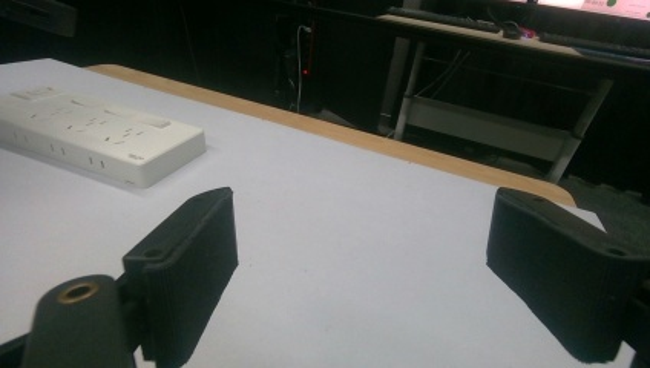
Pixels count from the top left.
[request] Quick one: depth of the spot at (525, 71) (centimetres)? Answer in JSON.
[reply] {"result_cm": 181.7}
[request] what depth is the spot at (589, 155) at
I need it in centimetres. Answer in JSON.
[reply] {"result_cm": 197.3}
[request] Say the depth of the spot at (227, 63). I need it in centimetres. Answer in JSON.
[reply] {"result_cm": 165.1}
